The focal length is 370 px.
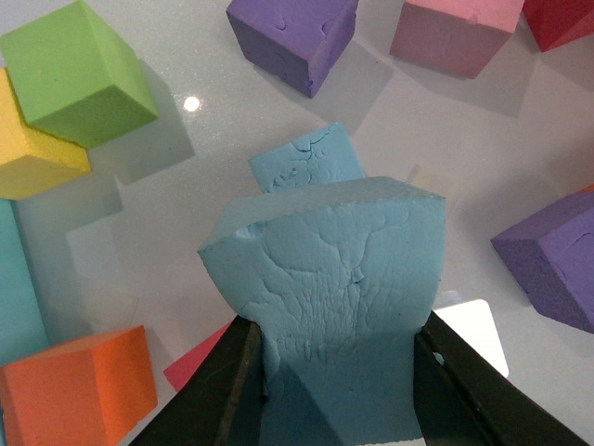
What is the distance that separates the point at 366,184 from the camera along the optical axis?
0.096 metres

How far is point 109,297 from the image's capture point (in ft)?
0.909

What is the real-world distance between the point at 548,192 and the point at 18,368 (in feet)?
1.169

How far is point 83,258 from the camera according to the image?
281 millimetres

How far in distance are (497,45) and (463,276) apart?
0.482 ft

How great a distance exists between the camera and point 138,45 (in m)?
0.287

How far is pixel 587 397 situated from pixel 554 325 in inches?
1.96

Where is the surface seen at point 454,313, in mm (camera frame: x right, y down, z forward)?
(109, 59, 255)

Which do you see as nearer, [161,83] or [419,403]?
[419,403]

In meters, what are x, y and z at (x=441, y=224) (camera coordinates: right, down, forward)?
(0.031, -0.001, 0.079)

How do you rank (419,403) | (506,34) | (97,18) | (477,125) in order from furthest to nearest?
(477,125), (97,18), (506,34), (419,403)

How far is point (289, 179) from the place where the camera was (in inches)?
8.15

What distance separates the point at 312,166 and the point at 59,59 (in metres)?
0.167

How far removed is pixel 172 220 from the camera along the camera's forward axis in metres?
0.278

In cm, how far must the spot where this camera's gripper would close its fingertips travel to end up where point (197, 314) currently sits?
19.1

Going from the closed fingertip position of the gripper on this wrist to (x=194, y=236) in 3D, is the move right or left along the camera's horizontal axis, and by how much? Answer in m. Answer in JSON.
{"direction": "left", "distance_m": 0.084}

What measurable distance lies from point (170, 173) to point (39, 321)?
145 mm

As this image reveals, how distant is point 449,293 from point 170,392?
211mm

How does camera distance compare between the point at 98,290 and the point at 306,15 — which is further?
the point at 98,290

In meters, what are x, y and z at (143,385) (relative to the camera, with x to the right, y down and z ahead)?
(-0.104, 0.107, 0.251)

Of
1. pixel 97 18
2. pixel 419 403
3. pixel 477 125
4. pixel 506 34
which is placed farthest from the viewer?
pixel 477 125

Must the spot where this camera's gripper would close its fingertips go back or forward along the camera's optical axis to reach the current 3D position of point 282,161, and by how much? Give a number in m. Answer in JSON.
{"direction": "forward", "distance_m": 0.106}

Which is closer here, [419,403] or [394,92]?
[419,403]

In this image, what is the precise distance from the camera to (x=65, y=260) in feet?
0.927

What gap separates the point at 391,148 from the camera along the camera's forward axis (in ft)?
0.879

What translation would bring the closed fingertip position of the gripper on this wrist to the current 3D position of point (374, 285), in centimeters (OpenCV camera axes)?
(0.8, -0.9, -2.0)

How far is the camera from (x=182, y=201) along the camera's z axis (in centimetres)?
27.8
